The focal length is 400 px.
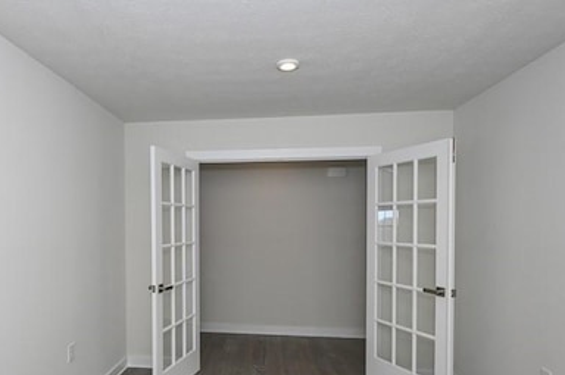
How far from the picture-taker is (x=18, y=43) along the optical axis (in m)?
2.09

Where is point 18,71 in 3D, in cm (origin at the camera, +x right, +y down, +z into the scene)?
(-149, -65, 212)

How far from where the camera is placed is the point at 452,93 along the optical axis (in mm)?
3367

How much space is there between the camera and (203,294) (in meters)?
4.88

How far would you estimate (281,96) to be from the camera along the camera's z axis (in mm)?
3215

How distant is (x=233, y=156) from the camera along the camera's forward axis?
149 inches

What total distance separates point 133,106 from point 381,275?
2530 millimetres

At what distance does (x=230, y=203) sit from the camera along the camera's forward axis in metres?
4.98

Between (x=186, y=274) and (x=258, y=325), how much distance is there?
1.82m

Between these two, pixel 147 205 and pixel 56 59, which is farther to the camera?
pixel 147 205

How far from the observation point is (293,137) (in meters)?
3.83

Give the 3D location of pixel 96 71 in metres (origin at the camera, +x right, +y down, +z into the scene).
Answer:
(-1.21, -0.74, 2.52)

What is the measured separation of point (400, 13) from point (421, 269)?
192cm

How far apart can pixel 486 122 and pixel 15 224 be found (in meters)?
3.26

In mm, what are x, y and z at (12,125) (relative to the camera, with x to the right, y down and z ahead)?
(-1486, -343, 2045)

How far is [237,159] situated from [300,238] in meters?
1.62

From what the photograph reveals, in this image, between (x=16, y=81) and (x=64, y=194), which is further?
(x=64, y=194)

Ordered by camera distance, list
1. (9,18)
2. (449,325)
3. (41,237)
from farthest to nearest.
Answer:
1. (449,325)
2. (41,237)
3. (9,18)

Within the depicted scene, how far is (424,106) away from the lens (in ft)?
12.1

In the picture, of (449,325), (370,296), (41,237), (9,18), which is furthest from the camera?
(370,296)

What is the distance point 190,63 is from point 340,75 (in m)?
1.00

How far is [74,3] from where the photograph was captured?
1.76 metres

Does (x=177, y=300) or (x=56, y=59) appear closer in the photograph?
(x=56, y=59)
